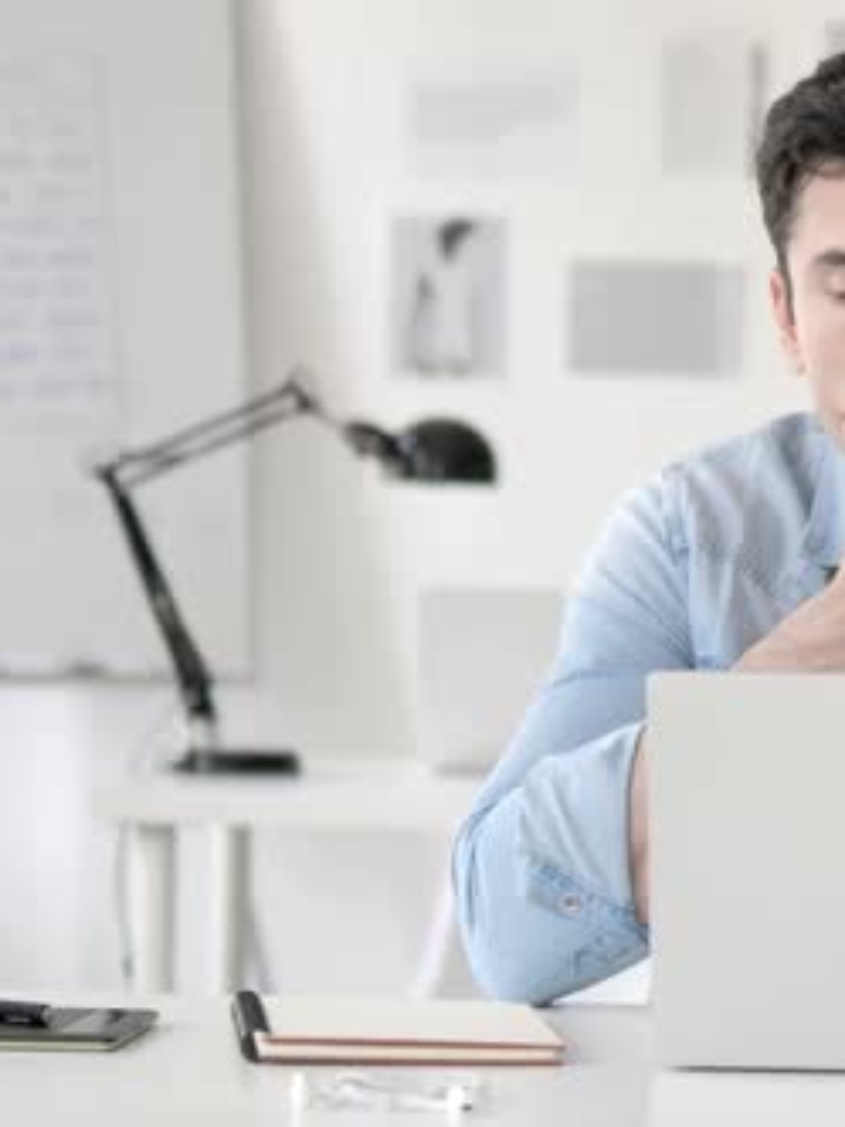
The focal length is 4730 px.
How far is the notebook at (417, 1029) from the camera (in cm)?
252.4
